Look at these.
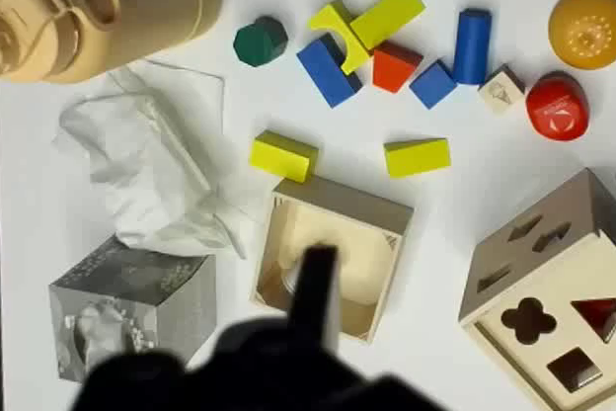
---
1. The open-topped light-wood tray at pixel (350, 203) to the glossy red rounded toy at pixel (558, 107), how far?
218 millimeters
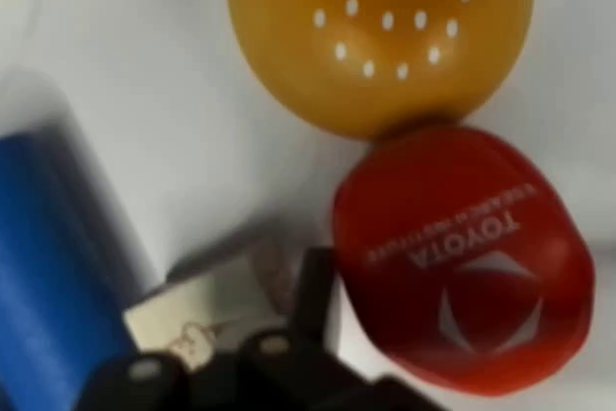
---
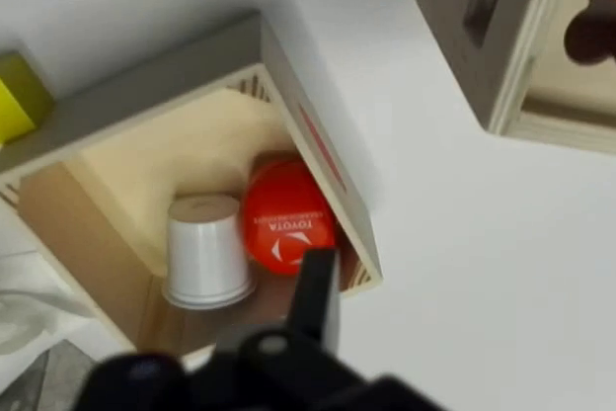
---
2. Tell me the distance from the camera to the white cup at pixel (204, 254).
355 millimeters
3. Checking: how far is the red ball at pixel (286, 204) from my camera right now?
350 millimeters
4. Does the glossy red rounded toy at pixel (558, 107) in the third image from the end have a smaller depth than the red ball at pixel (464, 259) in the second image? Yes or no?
no
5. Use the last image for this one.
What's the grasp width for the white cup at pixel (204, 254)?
38 millimeters
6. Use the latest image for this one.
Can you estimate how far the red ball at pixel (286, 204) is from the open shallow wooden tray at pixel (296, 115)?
51 millimeters
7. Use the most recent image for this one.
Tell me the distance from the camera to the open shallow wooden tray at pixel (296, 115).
318 millimeters
